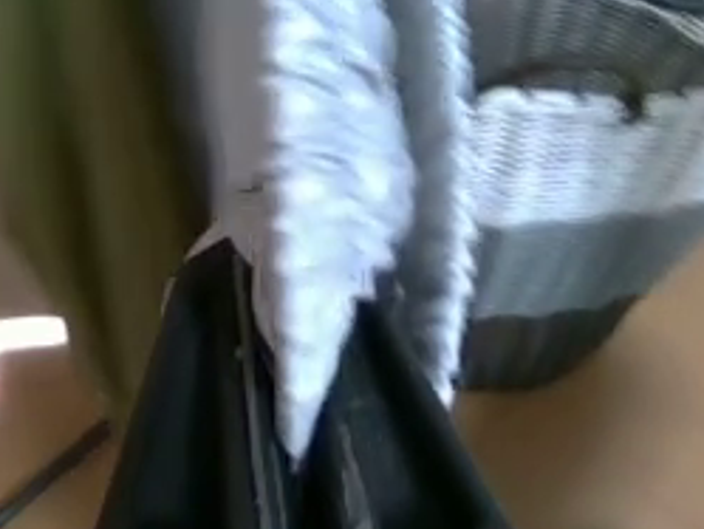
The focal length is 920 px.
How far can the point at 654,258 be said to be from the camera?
3.049 ft

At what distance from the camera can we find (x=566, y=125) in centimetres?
78.4

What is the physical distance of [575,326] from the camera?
999mm

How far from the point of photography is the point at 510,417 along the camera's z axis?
1080 millimetres

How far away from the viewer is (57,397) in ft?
3.427

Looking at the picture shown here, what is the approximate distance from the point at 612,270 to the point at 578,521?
280 millimetres

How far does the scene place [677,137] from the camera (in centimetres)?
78.6

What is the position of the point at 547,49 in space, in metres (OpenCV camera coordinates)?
(0.214, -0.241, 1.106)

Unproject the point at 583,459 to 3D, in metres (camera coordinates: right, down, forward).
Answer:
(0.249, 0.215, 1.057)

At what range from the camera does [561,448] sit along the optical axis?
1064mm

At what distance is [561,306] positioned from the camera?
959mm

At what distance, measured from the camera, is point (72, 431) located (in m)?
1.021

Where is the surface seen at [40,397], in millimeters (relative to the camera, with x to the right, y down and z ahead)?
(-362, 155, 1039)
